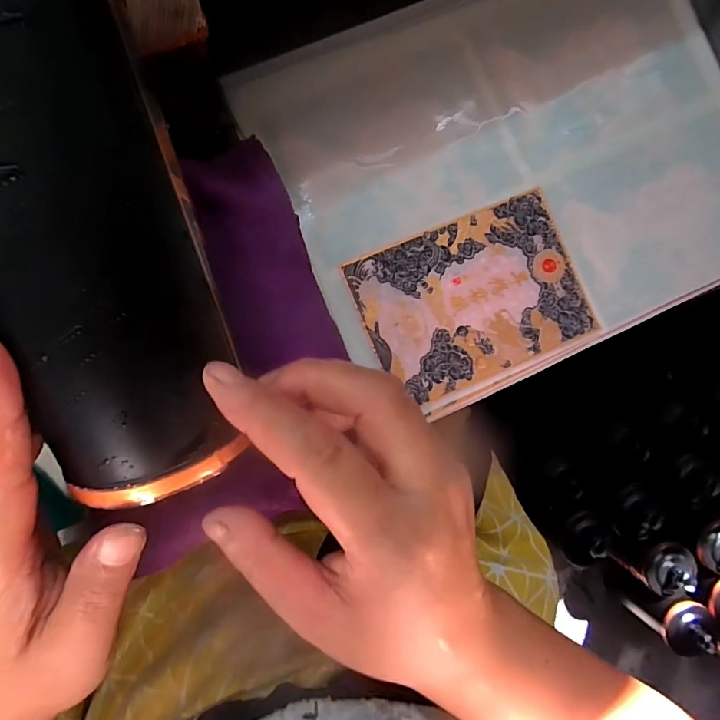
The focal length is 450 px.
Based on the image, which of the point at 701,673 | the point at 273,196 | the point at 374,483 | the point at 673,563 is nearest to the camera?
the point at 374,483

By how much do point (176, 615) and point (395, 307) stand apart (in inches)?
10.38

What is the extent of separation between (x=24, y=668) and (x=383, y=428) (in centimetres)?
16.0

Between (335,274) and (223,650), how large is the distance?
23.9 centimetres

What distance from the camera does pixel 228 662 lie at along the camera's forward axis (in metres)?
0.267

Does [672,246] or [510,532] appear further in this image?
[510,532]

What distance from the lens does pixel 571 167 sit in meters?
0.282

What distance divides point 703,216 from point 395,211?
0.663ft

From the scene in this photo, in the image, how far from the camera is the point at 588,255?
11.04 inches

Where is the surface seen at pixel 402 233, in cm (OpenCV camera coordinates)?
(2.6, -7.6, 27.0)

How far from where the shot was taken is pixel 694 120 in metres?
0.288

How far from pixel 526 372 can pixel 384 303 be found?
0.097 m

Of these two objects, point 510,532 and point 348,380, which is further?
point 510,532

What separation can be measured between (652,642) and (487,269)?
34.99 inches

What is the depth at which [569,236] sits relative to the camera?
280mm

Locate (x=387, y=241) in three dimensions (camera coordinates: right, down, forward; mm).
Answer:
(16, -71, 269)

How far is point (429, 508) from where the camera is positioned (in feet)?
0.512

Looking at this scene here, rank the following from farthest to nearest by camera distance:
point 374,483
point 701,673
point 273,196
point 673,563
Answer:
point 701,673, point 673,563, point 273,196, point 374,483

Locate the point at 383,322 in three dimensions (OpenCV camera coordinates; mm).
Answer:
(14, -23, 269)

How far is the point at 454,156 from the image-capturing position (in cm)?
27.6

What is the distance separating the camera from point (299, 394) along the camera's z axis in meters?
0.161

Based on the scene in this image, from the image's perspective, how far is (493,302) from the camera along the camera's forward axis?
27.3cm

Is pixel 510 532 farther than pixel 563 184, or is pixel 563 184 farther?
pixel 510 532
